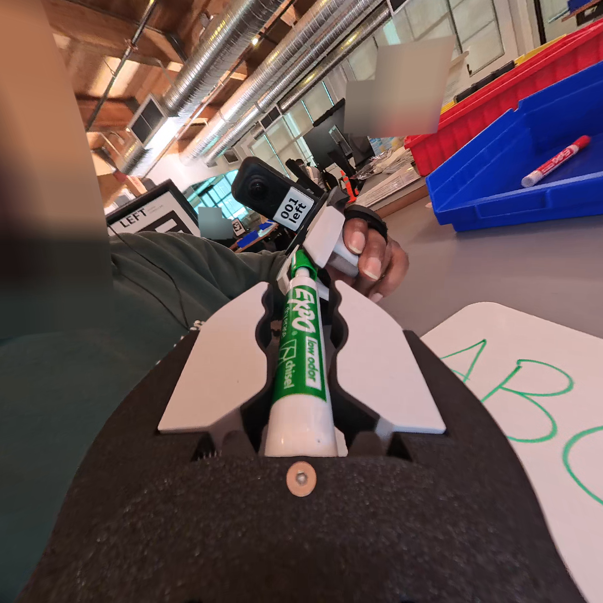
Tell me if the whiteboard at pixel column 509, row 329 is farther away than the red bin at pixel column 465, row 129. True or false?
False.

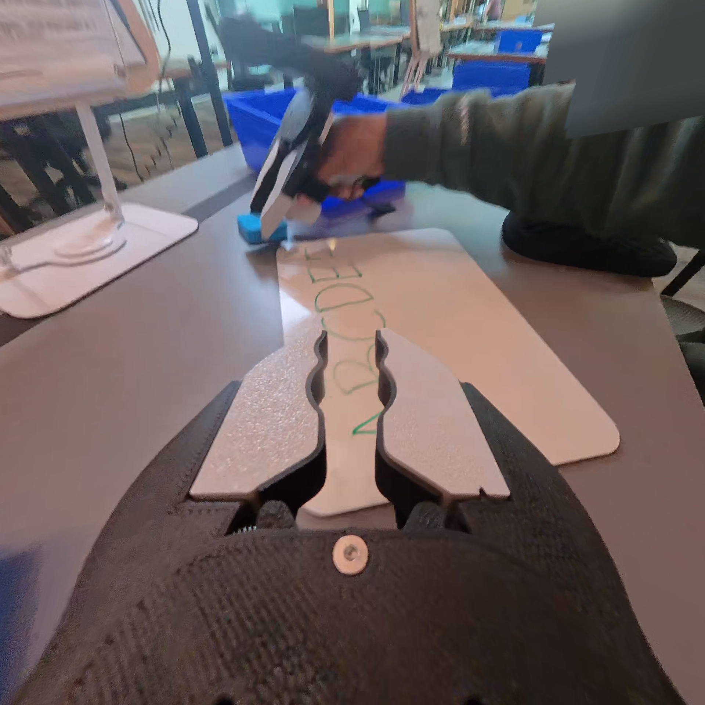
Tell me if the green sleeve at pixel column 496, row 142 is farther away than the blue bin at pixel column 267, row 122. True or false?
False.

